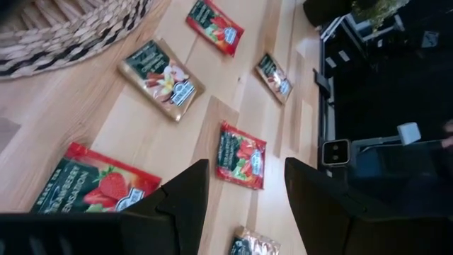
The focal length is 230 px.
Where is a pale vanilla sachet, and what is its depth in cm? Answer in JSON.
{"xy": [162, 69], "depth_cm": 23.2}
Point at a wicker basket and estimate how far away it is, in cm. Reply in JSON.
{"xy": [67, 32], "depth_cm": 18.3}
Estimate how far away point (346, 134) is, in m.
2.318
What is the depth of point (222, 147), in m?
0.261
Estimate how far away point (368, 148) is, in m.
1.501
